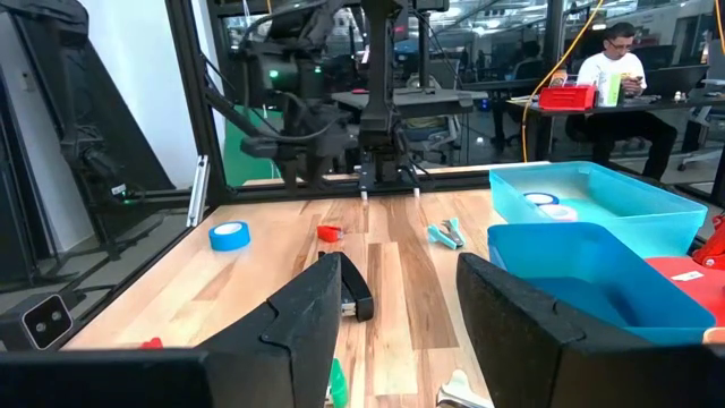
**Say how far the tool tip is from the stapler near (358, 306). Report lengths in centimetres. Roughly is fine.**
about 28 centimetres

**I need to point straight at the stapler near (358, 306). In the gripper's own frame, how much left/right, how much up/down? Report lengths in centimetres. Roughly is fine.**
2 centimetres left, 17 centimetres down

